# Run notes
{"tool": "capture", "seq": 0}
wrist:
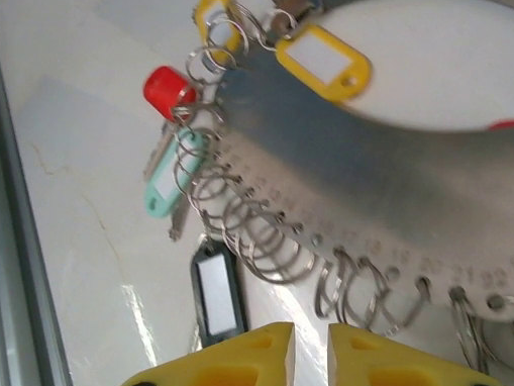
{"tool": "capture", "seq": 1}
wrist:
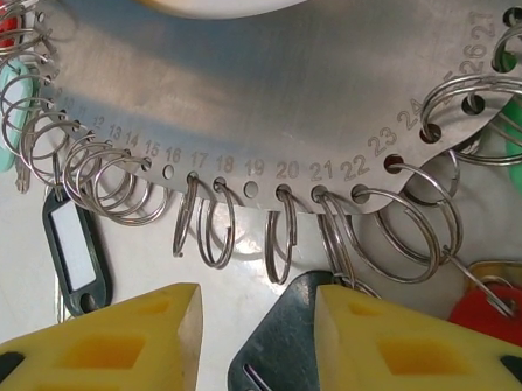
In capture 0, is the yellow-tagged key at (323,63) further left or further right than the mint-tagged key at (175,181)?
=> Right.
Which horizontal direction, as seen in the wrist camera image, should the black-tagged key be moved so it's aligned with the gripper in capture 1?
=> Right.
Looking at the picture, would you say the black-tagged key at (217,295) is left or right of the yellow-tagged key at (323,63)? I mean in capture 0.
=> Left.
